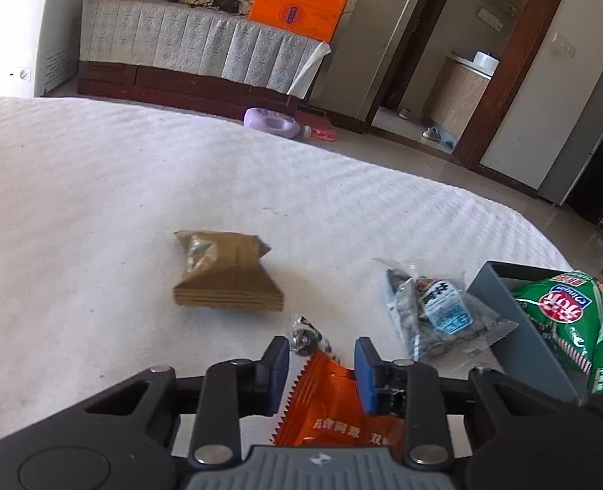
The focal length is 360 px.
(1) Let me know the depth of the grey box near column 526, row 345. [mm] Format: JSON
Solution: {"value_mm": 206}
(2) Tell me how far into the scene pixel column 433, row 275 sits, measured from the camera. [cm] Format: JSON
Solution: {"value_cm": 29.2}
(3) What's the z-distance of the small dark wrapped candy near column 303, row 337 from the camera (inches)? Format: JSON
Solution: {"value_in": 7.4}
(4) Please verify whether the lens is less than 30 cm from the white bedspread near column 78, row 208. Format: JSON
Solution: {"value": true}
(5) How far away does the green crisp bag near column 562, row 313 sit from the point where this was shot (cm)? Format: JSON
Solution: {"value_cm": 21.8}
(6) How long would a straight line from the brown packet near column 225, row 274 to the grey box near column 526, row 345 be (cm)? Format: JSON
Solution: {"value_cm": 19.8}
